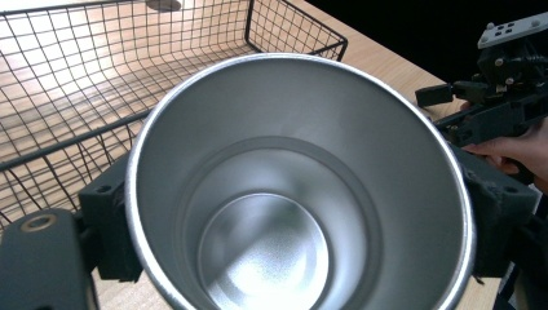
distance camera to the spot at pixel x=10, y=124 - 23.2 cm
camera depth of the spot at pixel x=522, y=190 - 6.4 cm
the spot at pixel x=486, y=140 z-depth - 25.6 cm
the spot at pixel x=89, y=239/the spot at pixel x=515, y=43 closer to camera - The spot at pixel x=89, y=239
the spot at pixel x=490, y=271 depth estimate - 6.9 cm
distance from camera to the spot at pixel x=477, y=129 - 25.3 cm
